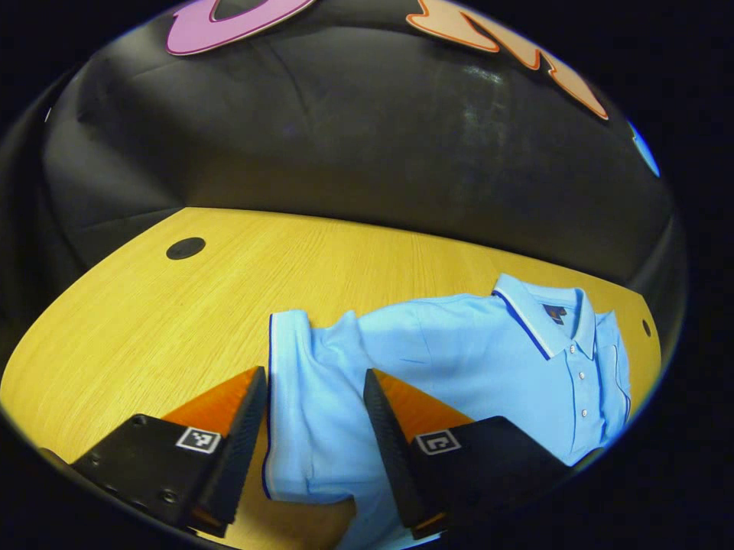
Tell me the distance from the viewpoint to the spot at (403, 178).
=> 26.2 centimetres
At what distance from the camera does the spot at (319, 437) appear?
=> 9.8 centimetres
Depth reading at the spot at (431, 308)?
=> 18.7 centimetres
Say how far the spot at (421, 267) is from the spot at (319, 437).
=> 18.5 centimetres
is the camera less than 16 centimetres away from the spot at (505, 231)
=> no
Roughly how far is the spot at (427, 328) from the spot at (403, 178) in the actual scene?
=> 19.3 centimetres
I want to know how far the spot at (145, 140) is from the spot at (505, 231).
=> 55.7 centimetres
